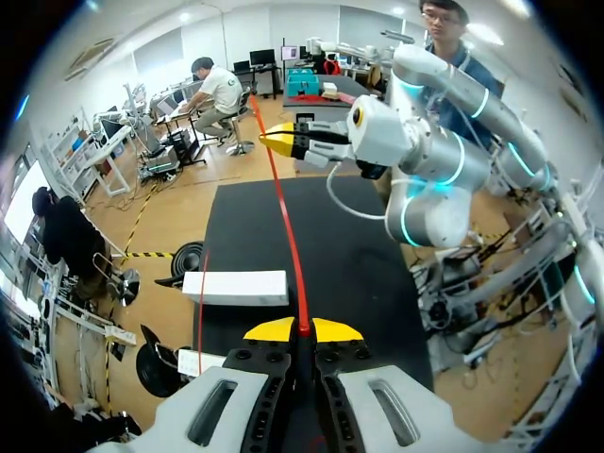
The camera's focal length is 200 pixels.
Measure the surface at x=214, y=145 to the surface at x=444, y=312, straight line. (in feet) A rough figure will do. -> Approx. 10 feet.
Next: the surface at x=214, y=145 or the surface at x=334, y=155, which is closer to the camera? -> The surface at x=334, y=155.
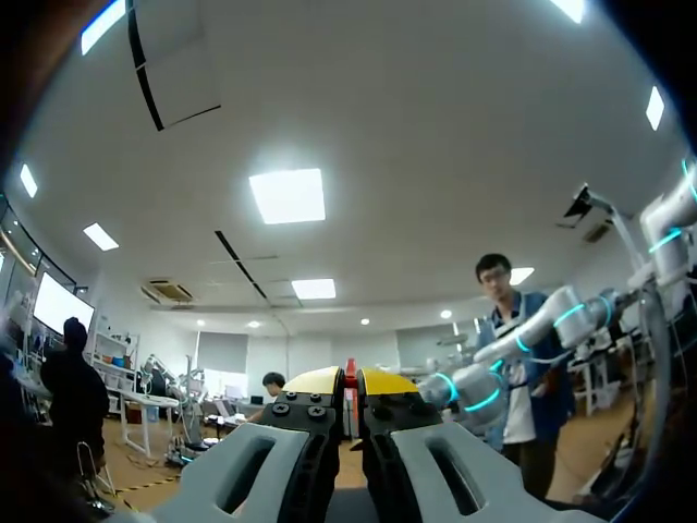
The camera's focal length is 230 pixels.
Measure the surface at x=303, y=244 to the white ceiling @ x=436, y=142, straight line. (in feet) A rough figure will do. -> Approx. 6 feet.
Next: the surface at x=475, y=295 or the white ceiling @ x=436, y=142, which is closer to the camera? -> The white ceiling @ x=436, y=142.
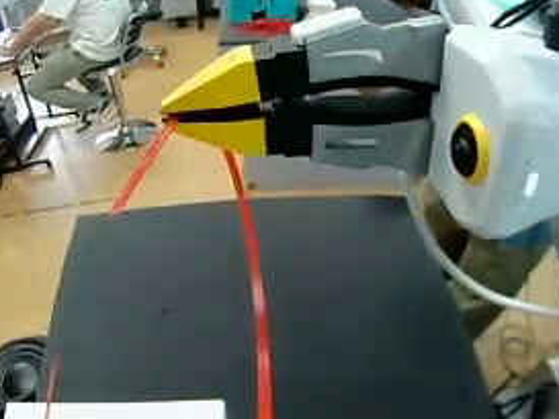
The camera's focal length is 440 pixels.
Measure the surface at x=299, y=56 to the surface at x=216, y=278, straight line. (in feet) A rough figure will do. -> Approx. 2 feet.
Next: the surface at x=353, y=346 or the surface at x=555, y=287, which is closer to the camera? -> The surface at x=353, y=346.
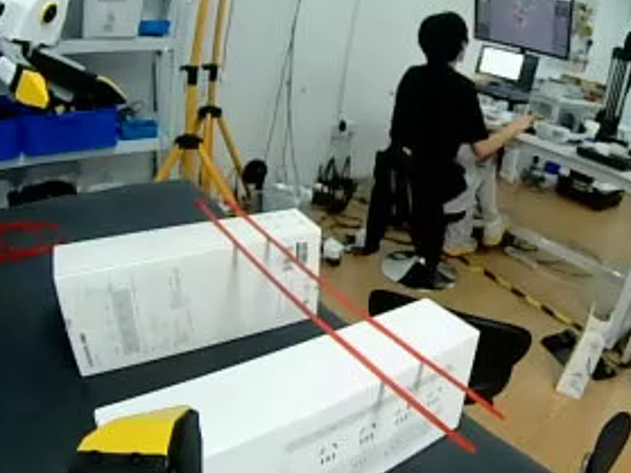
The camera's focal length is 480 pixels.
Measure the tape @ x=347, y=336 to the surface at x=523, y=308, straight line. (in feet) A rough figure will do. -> Approx. 6 feet.
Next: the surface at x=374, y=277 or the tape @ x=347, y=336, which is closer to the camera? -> The tape @ x=347, y=336.
